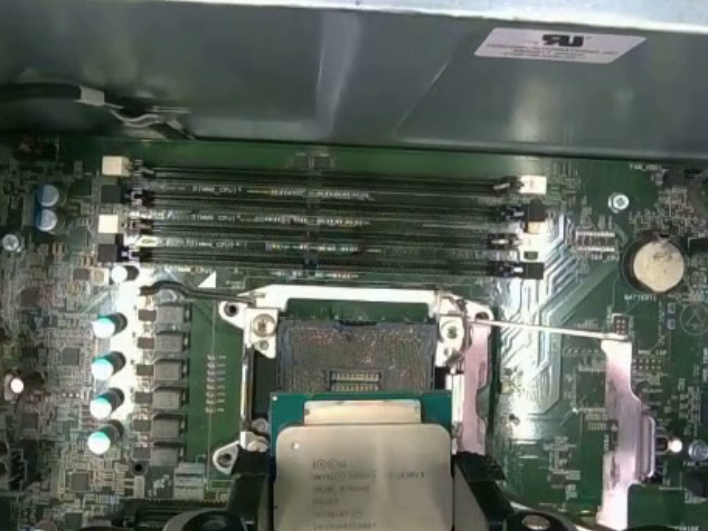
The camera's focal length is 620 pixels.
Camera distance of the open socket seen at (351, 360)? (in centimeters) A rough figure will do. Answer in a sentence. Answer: Along the camera's viewing axis, the open socket seen at (351, 360) is 23 centimeters out.
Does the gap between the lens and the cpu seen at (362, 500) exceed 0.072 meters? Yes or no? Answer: Yes.
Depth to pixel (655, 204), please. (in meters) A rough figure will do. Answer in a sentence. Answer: The distance between the lens and pixel (655, 204) is 0.24 meters.
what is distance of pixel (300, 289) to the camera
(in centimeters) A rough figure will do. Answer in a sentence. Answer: The camera sees pixel (300, 289) at a depth of 23 centimeters.
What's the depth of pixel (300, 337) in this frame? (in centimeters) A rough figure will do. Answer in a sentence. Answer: Along the camera's viewing axis, pixel (300, 337) is 23 centimeters out.
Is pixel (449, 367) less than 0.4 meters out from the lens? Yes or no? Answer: Yes.
